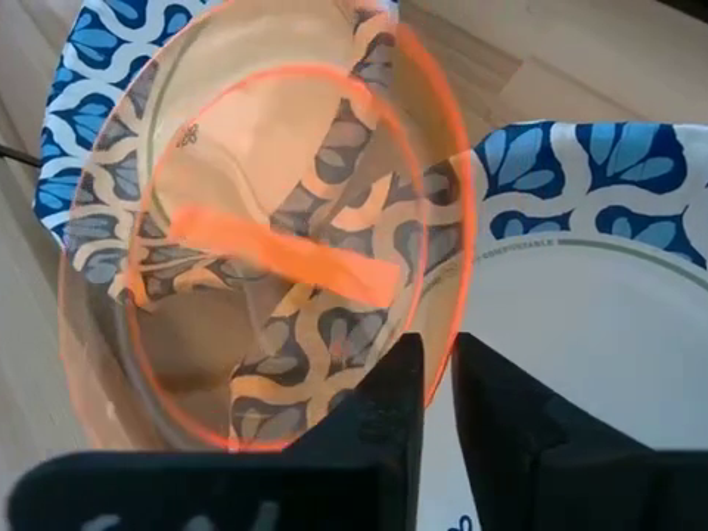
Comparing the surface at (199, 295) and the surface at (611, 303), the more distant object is the surface at (199, 295).
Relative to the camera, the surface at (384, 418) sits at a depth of 0.07 m.
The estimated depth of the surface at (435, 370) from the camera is 0.13 m.
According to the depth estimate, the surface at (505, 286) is 0.15 m from the camera.
